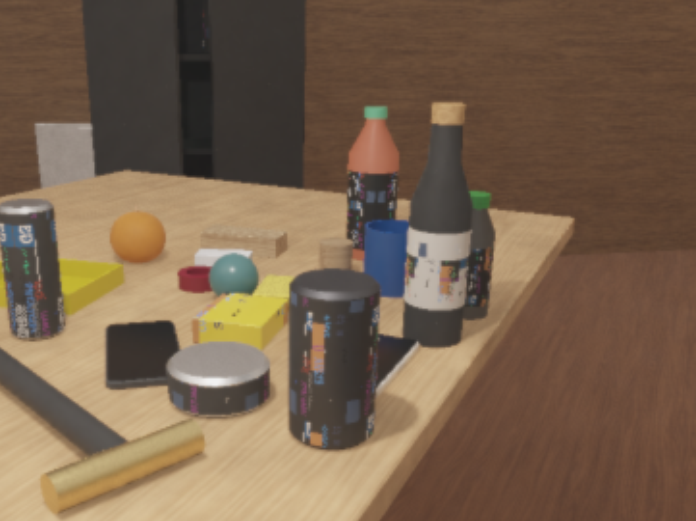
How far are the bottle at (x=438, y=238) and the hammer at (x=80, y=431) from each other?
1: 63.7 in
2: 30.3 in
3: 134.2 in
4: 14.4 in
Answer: 4
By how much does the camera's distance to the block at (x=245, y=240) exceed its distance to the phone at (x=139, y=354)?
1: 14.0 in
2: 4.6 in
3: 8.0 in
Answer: 1
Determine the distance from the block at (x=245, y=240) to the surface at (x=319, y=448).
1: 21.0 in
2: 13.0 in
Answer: 1
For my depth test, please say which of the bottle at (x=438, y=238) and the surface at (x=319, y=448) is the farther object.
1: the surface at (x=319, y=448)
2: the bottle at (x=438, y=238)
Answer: 2
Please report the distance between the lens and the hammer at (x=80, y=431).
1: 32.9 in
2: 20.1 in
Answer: 2
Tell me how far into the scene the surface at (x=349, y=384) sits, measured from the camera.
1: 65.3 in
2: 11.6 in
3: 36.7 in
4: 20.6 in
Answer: 4
